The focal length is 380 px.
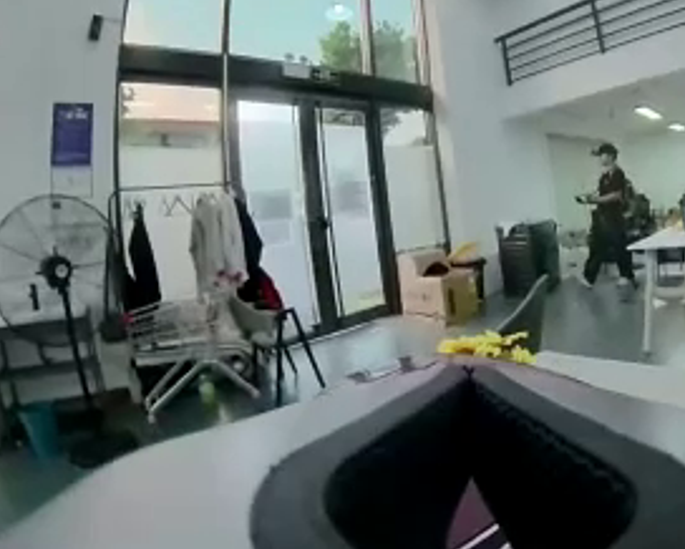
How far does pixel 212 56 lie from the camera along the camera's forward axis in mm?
3141

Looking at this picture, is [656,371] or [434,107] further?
[434,107]

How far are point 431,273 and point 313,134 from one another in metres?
1.91

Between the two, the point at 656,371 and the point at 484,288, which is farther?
the point at 484,288

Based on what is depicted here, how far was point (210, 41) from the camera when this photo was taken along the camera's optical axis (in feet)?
10.29

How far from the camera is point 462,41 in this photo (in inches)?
170.58

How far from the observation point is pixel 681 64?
2.60 metres

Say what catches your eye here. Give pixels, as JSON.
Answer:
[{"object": "cooker", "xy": [494, 545]}]

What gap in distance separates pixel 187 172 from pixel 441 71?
3.19 metres

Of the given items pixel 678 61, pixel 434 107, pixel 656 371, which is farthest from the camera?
pixel 434 107

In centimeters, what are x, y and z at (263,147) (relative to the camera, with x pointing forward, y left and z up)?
(353.1, 77.7, 115.2)

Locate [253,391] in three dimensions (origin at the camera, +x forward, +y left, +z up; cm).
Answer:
(260.4, 58.9, -75.9)

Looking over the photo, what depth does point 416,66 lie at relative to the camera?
4391 millimetres

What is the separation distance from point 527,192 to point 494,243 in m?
1.15

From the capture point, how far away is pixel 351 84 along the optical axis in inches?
150.52

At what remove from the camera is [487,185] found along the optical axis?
4.68 meters

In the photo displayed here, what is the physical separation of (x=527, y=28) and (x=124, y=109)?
4.99 meters

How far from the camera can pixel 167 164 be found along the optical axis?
3.11 meters
